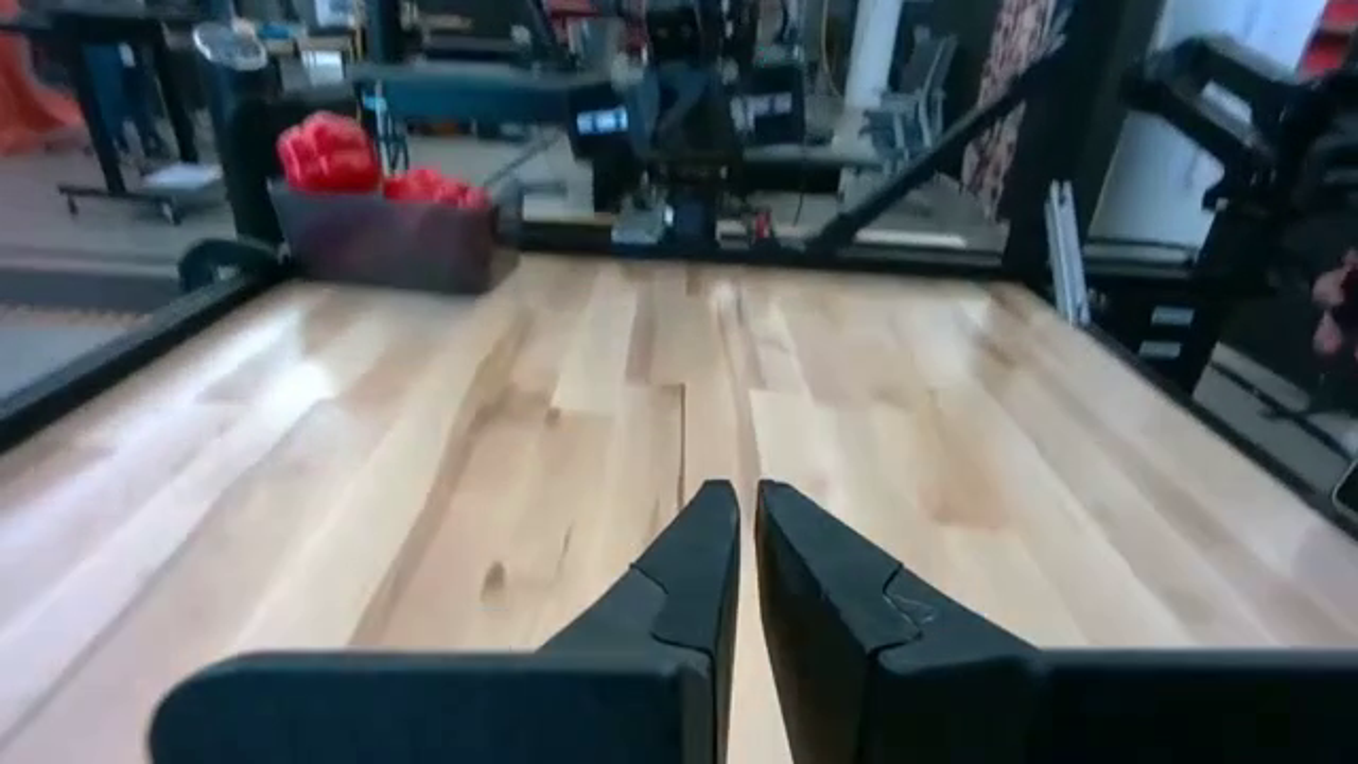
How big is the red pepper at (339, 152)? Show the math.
Physical size ≈ 7.7 cm
Edge pixels: (279, 152), (376, 152)
Size in the image = 376 − 279 = 97 px
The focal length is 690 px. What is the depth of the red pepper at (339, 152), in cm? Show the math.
Distance from the camera = focal length × physical size / size in the image = 690 × 7.7 / 97 = 54.8 cm
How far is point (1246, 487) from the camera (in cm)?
41.0
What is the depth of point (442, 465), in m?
0.376
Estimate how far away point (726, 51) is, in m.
0.519
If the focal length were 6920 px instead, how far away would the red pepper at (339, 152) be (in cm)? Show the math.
Distance from the camera = focal length × physical size / size in the image = 6920 × 7.7 / 97 = 549.3 cm
